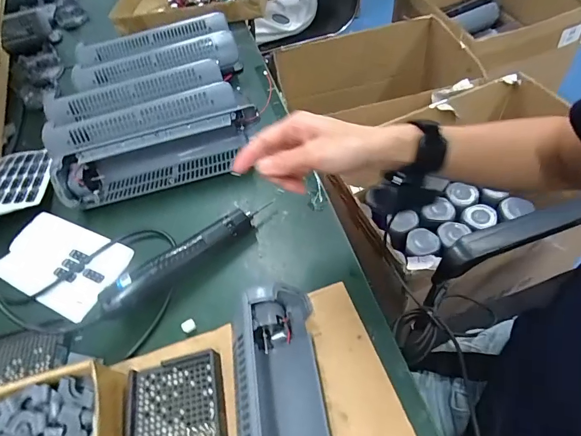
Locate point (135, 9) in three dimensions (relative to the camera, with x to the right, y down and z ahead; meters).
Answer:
(-0.455, -0.609, 1.085)

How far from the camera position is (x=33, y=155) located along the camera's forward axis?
25.57 inches

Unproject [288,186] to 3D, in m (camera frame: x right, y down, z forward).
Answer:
(-0.002, -0.032, 0.372)

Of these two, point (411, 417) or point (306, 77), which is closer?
point (411, 417)

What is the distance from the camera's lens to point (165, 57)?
2.215 ft

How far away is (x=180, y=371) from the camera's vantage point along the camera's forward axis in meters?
0.38

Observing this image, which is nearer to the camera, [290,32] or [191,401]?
[191,401]

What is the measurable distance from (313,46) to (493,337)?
94.6cm

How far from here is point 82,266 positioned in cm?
49.7

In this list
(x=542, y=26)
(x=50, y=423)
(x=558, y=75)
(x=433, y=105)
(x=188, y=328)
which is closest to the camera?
(x=50, y=423)

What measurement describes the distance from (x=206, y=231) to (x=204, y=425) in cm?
21.2

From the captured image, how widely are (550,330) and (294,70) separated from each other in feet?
3.33

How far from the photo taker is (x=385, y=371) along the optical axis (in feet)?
1.19

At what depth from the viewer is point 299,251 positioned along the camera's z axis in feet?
1.66

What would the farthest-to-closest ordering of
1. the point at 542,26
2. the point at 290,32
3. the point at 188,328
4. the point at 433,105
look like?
the point at 290,32 > the point at 542,26 > the point at 433,105 > the point at 188,328

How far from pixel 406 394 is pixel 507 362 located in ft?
0.39

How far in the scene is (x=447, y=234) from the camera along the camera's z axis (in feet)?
2.87

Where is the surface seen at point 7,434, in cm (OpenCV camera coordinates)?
(-23.6, 18.1, 30.9)

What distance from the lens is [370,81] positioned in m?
1.18

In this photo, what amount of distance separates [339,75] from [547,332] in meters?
0.99

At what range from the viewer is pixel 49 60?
0.83 metres

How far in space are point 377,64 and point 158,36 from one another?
0.68 m

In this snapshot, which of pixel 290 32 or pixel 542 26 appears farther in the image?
pixel 290 32
